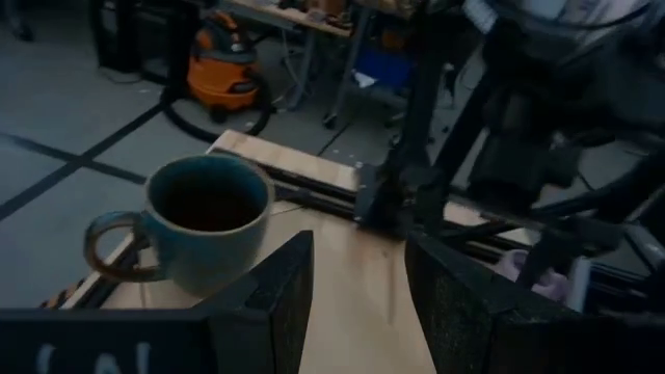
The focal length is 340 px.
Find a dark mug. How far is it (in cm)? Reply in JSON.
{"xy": [202, 221], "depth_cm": 32.5}
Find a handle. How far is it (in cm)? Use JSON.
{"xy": [114, 219], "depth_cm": 24.0}
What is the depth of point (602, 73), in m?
0.239
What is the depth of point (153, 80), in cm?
259.1
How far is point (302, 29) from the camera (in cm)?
284.0
